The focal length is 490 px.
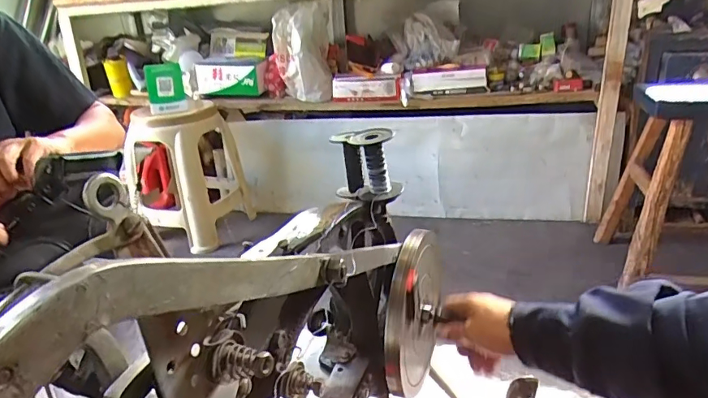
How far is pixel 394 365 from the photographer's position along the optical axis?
497 millimetres

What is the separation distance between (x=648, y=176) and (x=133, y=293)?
4.416 feet

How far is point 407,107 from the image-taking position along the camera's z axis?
1.596 meters

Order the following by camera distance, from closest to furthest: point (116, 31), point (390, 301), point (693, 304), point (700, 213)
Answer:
1. point (693, 304)
2. point (390, 301)
3. point (700, 213)
4. point (116, 31)

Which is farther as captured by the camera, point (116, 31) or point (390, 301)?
point (116, 31)

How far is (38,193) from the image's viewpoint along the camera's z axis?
62.7cm

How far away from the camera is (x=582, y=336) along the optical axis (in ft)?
1.416

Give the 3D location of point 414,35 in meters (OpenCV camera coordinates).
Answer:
(0.177, -0.479, 1.443)

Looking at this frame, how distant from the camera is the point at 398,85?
153.5cm

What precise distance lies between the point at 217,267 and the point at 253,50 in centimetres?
151.0

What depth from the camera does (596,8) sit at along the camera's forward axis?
124.5cm

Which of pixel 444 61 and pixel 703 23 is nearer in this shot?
pixel 703 23

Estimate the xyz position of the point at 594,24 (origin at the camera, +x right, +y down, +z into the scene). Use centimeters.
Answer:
(64.5, -46.7, 132.1)

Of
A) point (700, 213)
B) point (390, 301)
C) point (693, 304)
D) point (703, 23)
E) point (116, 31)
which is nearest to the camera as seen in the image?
point (693, 304)

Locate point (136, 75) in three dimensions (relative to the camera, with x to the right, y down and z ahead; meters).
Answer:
(-0.684, -0.390, 1.551)

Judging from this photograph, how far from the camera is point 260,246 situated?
0.348m

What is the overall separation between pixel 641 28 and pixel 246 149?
1177 mm

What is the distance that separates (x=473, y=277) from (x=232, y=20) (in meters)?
1.067

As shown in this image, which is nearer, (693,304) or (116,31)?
(693,304)

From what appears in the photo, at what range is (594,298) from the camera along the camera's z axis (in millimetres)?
473

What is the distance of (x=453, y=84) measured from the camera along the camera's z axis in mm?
1481

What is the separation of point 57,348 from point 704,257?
5.325 ft

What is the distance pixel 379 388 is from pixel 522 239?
1.224 meters
